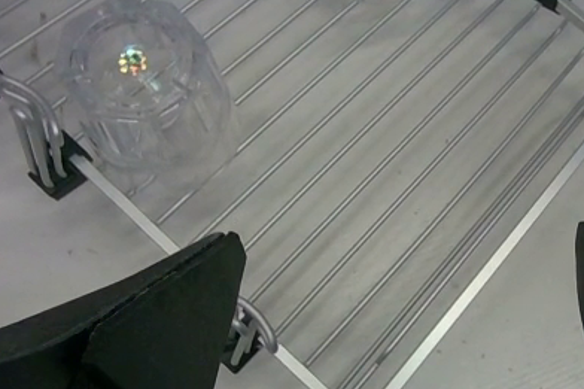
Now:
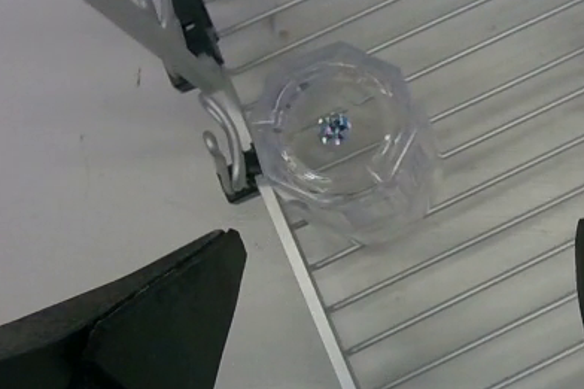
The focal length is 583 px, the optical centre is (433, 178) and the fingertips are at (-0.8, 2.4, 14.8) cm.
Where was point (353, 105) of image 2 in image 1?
[146, 41]
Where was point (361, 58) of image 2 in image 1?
[139, 4]
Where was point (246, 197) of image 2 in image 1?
[68, 187]
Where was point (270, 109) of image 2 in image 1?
[72, 63]
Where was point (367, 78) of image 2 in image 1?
[150, 16]
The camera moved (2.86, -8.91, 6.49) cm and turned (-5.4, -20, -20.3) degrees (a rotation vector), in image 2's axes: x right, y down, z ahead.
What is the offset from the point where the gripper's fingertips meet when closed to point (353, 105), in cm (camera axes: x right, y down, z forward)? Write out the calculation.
Match in image 1: (146, 41)
Lens distortion: small
Without the rotation = (146, 41) rotated by (5.4, 20, 20.3) degrees = (430, -56)
Parallax in y = -56 - 105 = -161 px
Pixels from centre = -56 - 178 = -234 px
Depth = (focal length * move down - pixels from centre * move ahead) / parallax = (583 * (-8.91) - (-234) * 6.49) / (-161) = (-5194.53 - (-1518.66)) / (-161) = -3675.87 / (-161) = 22.8 cm
Right of the camera = (x - centre x) * depth / focal length = (353 - 433) * 22.8 / 583 = -3.1 cm
Down from the camera = (y - centre y) * depth / focal length = (105 - 178) * 22.8 / 583 = -2.9 cm
From the fingertips = (right, down, depth) - fingertips = (-3.1, -2.9, 22.8) - (-0.8, 2.4, 14.8) = (-2.3, -5.3, 8.0) cm
Between the fingers? no
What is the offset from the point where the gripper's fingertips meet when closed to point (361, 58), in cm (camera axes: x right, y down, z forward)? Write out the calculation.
Match in image 1: (139, 4)
Lens distortion: small
Without the rotation = (139, 4) rotated by (5.4, 20, 20.3) degrees = (435, -93)
Parallax in y = -93 - 58 = -151 px
Pixels from centre = -93 - 178 = -271 px
Depth = (focal length * move down - pixels from centre * move ahead) / parallax = (583 * (-8.91) - (-271) * 6.49) / (-151) = (-5194.53 - (-1758.79)) / (-151) = -3435.74 / (-151) = 22.8 cm
Right of the camera = (x - centre x) * depth / focal length = (361 - 433) * 22.8 / 583 = -2.8 cm
Down from the camera = (y - centre y) * depth / focal length = (58 - 178) * 22.8 / 583 = -4.7 cm
From the fingertips = (right, down, depth) - fingertips = (-2.8, -4.7, 22.8) - (-0.8, 2.4, 14.8) = (-2.0, -7.1, 8.0) cm
Between the fingers? no
